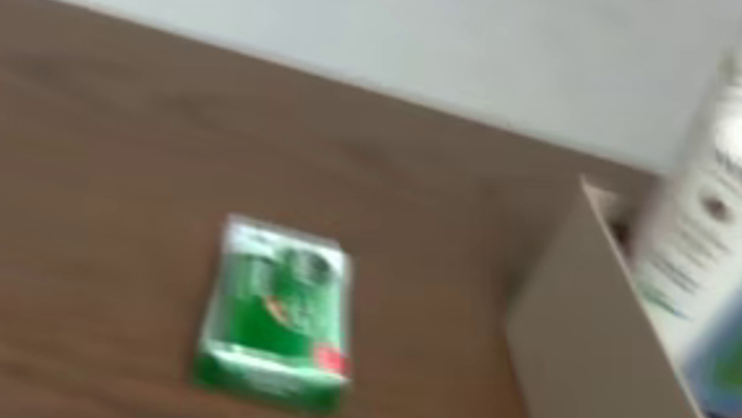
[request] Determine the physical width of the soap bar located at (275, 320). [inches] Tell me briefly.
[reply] About 2.1 inches across.
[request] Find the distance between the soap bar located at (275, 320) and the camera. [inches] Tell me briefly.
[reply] It's about 13.5 inches away.
